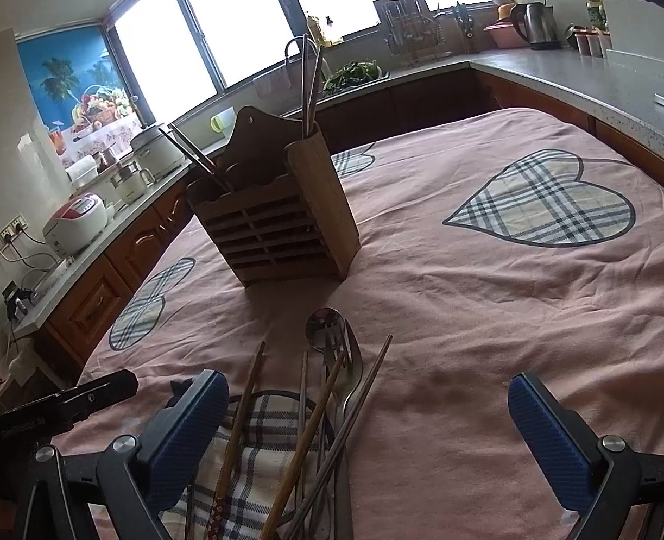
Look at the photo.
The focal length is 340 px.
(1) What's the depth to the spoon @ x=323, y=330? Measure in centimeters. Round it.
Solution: Relative to the camera, the spoon @ x=323, y=330 sits at a depth of 26 cm.
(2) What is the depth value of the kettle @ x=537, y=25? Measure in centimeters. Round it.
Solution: Looking through the camera, the kettle @ x=537, y=25 is about 91 cm away.
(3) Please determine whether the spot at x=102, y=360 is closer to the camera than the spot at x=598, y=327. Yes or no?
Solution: no
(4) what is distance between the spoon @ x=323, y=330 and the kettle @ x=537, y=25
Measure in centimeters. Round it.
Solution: The real-world distance between the spoon @ x=323, y=330 and the kettle @ x=537, y=25 is approximately 150 cm.
